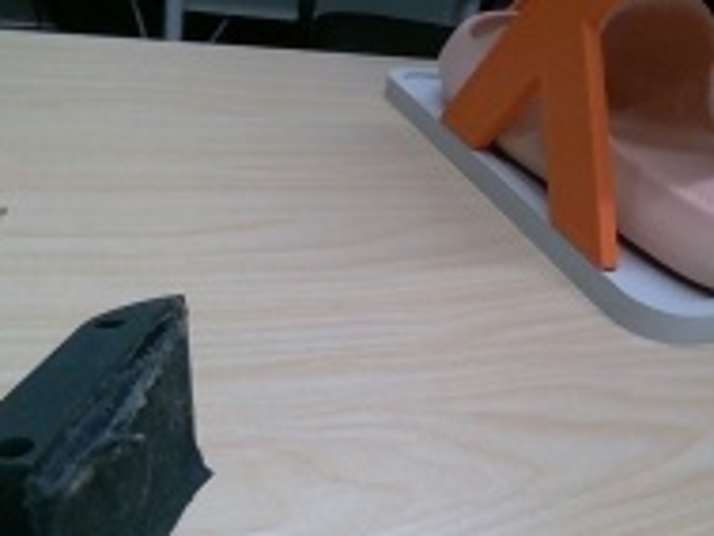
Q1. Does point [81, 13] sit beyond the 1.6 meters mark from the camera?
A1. yes

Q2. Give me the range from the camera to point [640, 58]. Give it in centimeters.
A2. 37.5 centimeters

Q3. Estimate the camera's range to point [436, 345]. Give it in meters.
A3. 0.257 meters

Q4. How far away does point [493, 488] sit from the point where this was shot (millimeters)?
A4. 204 millimeters

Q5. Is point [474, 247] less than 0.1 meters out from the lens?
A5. no

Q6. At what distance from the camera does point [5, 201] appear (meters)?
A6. 0.298 meters

